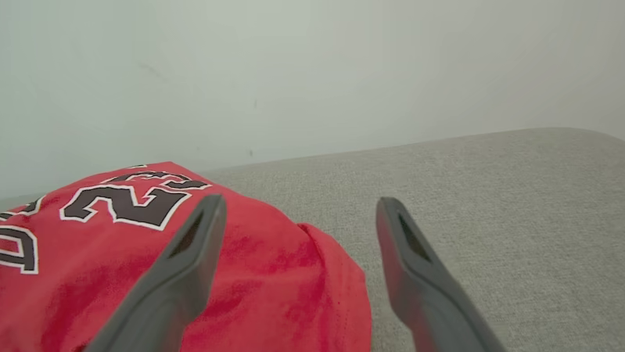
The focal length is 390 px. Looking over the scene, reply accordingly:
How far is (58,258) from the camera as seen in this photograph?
0.697 ft

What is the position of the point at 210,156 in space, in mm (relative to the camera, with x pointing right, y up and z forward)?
(-156, 29, 579)

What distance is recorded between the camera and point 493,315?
0.662ft

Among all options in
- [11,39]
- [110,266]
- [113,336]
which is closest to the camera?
[113,336]

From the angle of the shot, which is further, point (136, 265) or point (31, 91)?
point (31, 91)

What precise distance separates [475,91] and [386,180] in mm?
318

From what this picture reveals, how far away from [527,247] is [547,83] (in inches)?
16.64

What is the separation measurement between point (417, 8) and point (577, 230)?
1.163ft

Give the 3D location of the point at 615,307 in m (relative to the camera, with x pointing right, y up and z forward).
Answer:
(0.153, -0.067, 0.198)

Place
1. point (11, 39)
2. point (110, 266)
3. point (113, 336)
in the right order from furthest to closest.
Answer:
point (11, 39) → point (110, 266) → point (113, 336)

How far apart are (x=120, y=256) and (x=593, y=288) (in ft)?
0.823

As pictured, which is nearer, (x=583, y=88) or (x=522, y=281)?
(x=522, y=281)

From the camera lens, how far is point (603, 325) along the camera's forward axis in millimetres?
190

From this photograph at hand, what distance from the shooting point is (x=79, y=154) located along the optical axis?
575 mm

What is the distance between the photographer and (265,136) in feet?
1.856

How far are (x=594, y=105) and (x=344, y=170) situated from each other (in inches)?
18.55

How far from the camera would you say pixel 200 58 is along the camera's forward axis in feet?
1.674

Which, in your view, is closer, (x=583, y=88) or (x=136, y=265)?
(x=136, y=265)

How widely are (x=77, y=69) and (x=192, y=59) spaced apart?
0.534 ft

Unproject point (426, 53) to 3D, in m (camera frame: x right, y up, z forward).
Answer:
(0.158, 0.170, 0.527)

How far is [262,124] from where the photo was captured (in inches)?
21.89

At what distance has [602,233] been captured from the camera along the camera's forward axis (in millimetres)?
244

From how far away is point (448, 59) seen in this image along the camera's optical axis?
0.533 metres
